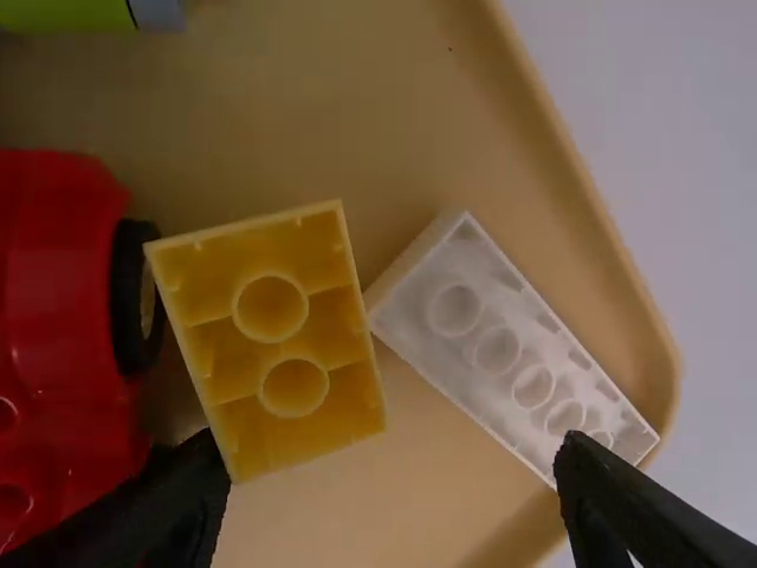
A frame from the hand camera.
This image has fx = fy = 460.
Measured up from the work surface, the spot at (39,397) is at 1.0 inches.
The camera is 4.0 inches above the work surface.
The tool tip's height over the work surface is 1.0 inches.
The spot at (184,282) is 0.8 inches above the work surface.
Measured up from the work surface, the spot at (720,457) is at 0.0 inches.
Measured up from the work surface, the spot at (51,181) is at 0.8 inches.
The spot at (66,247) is 1.0 inches above the work surface.
